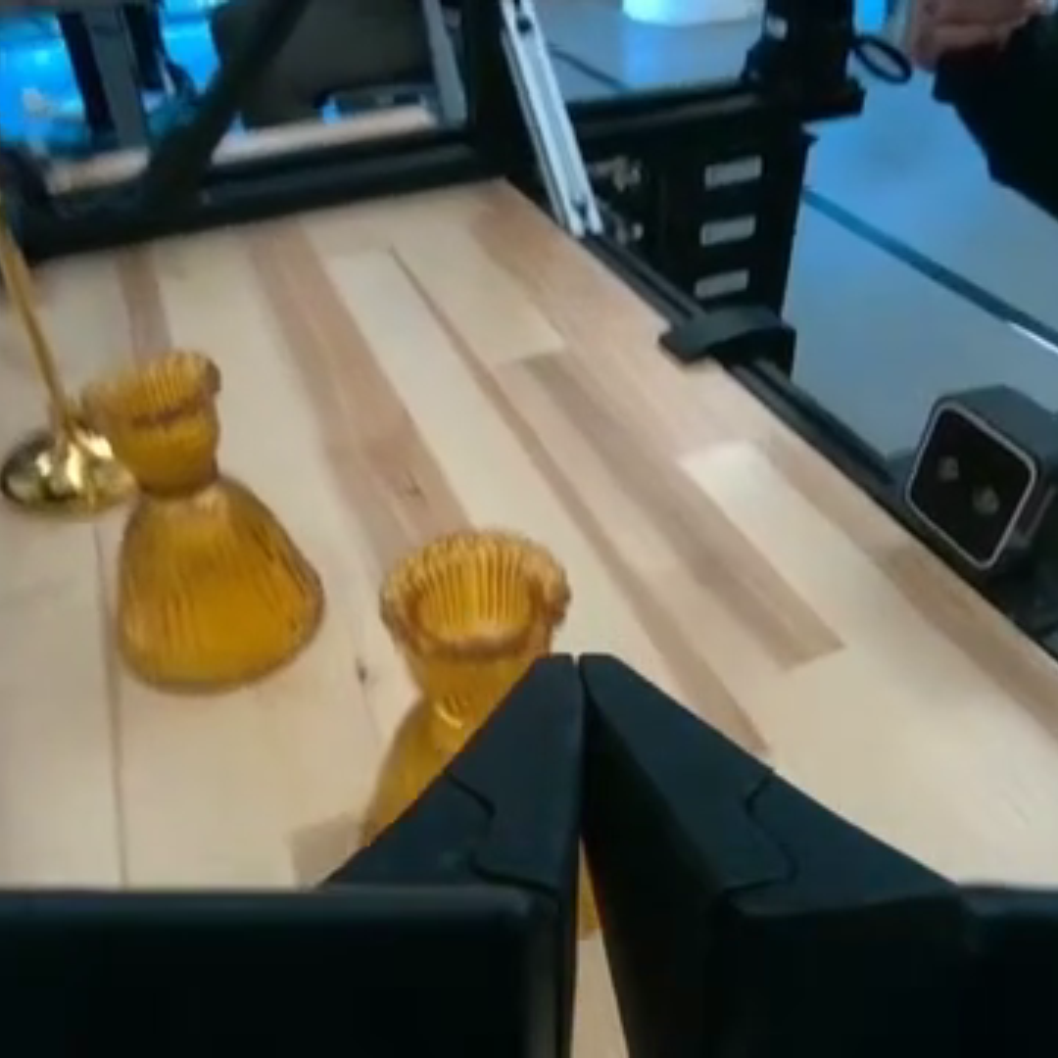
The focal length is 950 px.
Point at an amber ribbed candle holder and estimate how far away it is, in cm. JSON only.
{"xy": [216, 583], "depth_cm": 31.1}
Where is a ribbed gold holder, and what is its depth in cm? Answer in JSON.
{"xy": [477, 592], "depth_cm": 20.4}
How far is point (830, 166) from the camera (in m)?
3.400
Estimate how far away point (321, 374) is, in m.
0.485
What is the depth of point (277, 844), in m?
0.269
